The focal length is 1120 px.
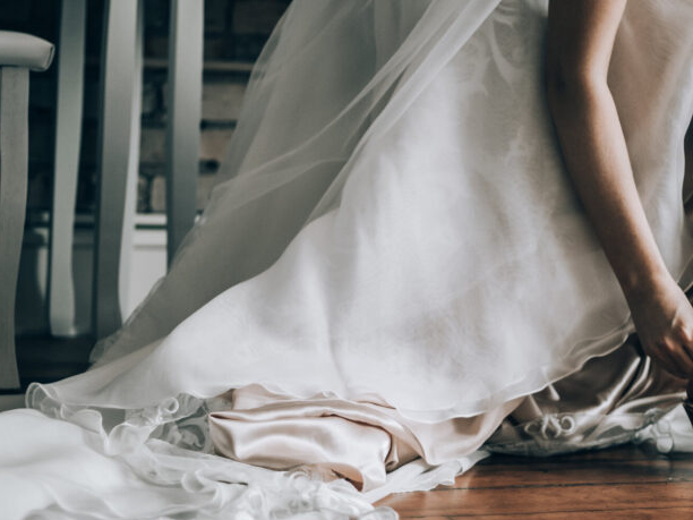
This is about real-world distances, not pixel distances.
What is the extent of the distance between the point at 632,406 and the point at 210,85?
1169 millimetres

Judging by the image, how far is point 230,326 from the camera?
1016 mm

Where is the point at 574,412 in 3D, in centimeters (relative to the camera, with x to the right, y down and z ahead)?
(24, 16, 119)

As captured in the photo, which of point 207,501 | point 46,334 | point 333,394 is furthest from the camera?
point 46,334

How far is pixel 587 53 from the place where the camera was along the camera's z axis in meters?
1.05

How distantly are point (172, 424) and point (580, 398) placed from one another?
1.50 feet

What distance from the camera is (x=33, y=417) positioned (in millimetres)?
972

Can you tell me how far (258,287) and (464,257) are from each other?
200mm

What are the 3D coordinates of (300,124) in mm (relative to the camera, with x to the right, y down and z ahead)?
(-51, -152, 1265)

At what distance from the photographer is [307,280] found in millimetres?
1047

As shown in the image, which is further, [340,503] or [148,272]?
[148,272]

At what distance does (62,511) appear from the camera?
0.81 meters

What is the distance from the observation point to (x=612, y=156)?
1051mm

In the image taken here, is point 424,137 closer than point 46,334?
Yes

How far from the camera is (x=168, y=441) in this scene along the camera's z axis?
101 centimetres

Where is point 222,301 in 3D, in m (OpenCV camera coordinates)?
(-0.11, 0.04, 1.04)

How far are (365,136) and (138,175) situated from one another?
1058 mm

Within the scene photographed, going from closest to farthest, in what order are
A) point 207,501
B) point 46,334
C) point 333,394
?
point 207,501
point 333,394
point 46,334

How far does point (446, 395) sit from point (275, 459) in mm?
179

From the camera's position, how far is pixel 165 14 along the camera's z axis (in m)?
2.09

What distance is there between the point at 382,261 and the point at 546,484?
26 cm

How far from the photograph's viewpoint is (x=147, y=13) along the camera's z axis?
6.81 feet

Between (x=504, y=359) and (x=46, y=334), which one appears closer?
(x=504, y=359)
